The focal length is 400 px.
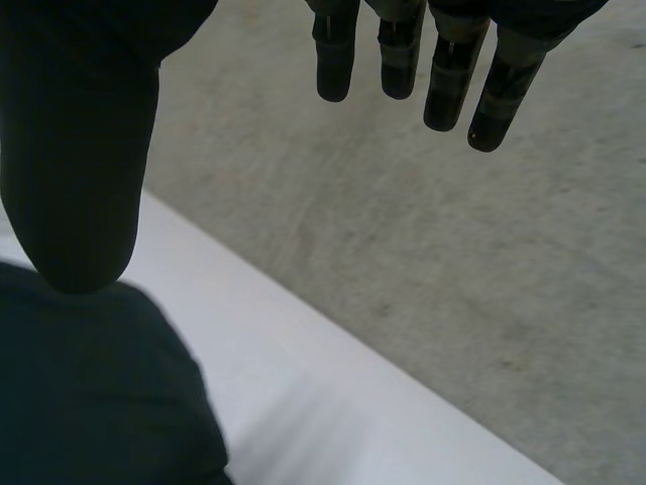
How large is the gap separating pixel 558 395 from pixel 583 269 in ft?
0.63

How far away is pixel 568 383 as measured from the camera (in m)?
0.58

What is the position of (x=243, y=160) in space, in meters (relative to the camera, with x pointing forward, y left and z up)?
(0.745, 0.142, 0.148)

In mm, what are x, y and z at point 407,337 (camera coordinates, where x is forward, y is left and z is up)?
(661, -146, -164)

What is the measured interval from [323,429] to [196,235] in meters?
0.45

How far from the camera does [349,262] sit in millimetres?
686

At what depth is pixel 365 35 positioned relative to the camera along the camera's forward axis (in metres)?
0.64

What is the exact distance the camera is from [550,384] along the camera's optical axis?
1.921 feet

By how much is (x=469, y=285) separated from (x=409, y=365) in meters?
0.17

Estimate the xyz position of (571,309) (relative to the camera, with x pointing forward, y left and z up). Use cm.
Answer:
(56.5, -36.2, -10.1)

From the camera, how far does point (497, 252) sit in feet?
1.95

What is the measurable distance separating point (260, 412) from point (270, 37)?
0.61m

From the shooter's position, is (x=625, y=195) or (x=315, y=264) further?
(x=315, y=264)

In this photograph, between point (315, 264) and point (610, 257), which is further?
point (315, 264)

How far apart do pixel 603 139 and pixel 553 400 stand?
379mm

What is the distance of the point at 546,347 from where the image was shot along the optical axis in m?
0.58

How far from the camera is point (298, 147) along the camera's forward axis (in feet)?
2.30

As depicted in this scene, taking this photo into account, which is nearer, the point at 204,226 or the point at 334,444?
the point at 334,444

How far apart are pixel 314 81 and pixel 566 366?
1.951 feet

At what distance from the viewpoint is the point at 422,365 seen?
656 millimetres

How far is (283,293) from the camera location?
706 millimetres
